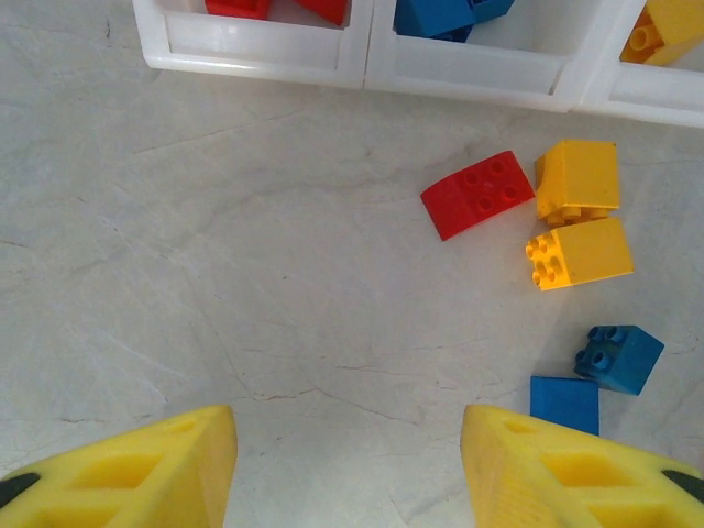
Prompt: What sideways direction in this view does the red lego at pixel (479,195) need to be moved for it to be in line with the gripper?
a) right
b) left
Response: b)

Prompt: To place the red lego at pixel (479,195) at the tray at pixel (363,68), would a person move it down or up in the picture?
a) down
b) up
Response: b)

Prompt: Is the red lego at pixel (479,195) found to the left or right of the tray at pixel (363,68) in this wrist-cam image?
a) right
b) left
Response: a)

